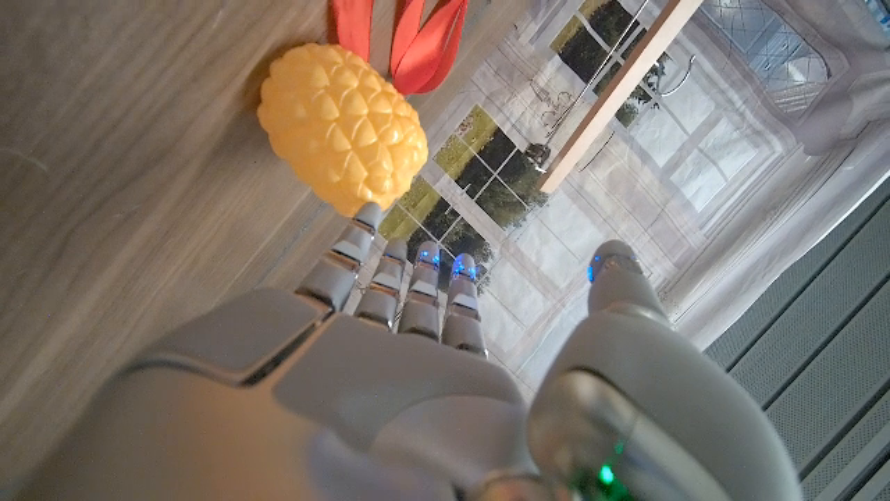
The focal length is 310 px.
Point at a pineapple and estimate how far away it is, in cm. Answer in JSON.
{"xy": [338, 118], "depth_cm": 17.4}
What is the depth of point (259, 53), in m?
0.167
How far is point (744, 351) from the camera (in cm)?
141.1
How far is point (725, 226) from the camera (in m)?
0.746
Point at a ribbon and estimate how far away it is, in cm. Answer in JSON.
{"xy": [424, 43], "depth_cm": 31.7}
